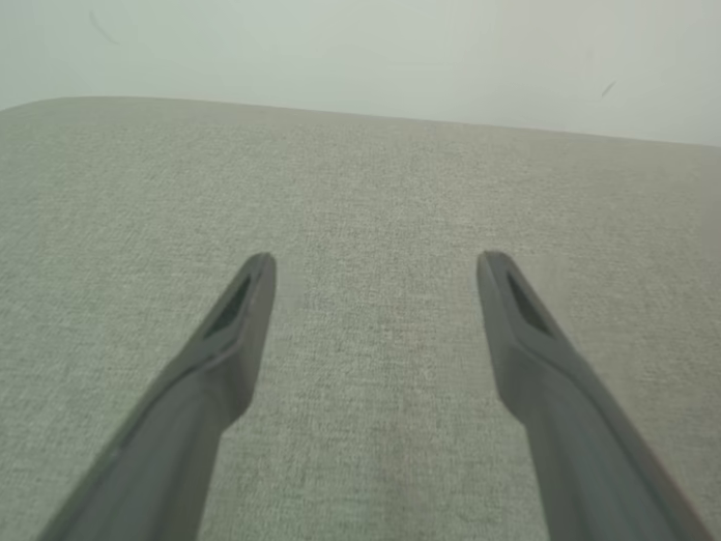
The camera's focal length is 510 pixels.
Q1. how far pixel (x=127, y=30) from pixel (x=182, y=155)
Give it in millimetres.
A1. 325 millimetres.

Q2. camera to pixel (x=133, y=474) longer than camera to pixel (x=645, y=211)? (yes/no)
A2. No.

Q3. Which sits in front relative to the camera, pixel (x=155, y=357) or pixel (x=614, y=109)?
A3. Pixel (x=155, y=357).

